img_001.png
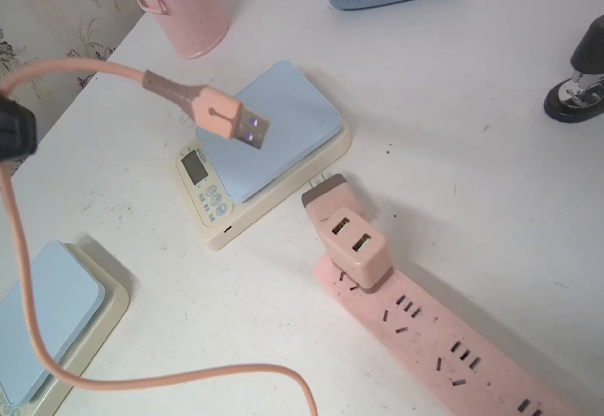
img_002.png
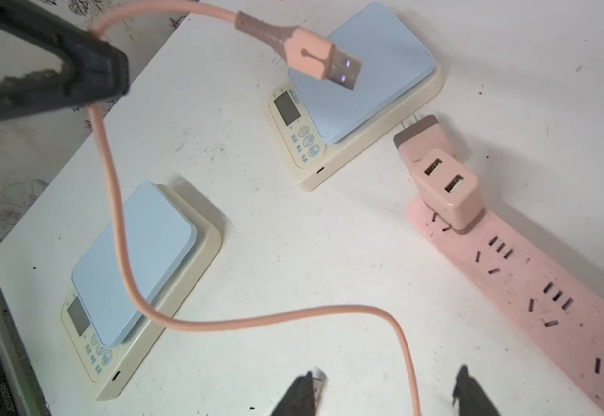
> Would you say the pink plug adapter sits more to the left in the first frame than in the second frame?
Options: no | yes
yes
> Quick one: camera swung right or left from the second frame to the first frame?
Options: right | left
right
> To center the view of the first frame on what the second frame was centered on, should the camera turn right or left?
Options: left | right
left
